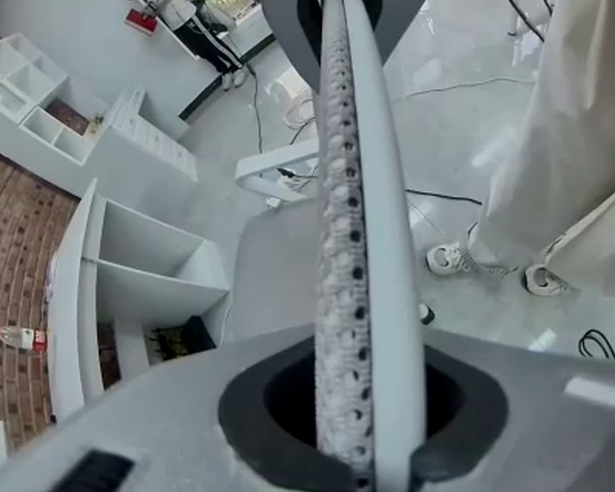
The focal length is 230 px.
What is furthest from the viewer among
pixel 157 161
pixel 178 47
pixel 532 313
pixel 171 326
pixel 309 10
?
pixel 178 47

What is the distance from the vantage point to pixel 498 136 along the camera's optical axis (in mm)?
708

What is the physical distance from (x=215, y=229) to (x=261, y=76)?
1445mm

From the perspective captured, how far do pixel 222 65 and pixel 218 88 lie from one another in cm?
25.1

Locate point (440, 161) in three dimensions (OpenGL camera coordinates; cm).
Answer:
(55.4, 35.0, -83.1)

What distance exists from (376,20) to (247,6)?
3.084 m

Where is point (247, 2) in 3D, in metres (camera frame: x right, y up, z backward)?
(-0.817, 2.582, -1.739)

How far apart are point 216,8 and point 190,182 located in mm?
1987

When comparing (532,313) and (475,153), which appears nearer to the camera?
(532,313)

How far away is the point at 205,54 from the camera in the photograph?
1.934 meters

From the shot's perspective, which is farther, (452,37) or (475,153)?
(452,37)

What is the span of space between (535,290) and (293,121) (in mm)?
1515

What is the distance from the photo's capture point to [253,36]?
6.068 feet

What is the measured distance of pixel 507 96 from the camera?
0.700 metres

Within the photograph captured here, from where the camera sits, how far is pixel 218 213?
1.473 metres

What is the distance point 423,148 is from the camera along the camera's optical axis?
0.883m

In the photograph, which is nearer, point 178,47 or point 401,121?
point 401,121

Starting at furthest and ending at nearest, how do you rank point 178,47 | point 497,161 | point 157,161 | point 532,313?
point 178,47 > point 157,161 > point 497,161 > point 532,313

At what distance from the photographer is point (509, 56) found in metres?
0.709

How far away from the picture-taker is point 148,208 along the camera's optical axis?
5.447ft

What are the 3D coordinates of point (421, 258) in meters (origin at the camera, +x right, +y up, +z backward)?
(0.412, -0.056, -0.791)

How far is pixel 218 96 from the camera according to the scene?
205.1 cm

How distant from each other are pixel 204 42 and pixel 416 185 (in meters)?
2.642
